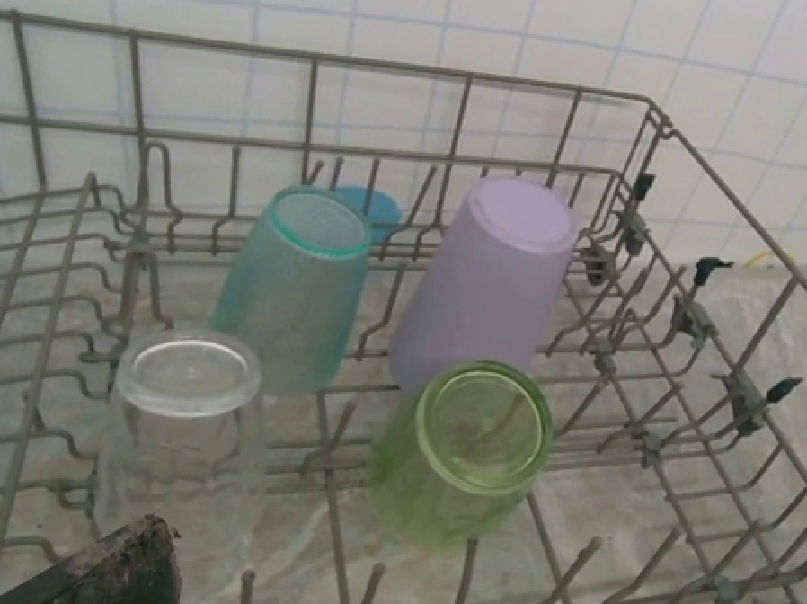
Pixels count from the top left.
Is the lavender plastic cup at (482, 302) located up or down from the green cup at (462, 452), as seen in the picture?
Up
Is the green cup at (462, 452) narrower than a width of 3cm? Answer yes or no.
No
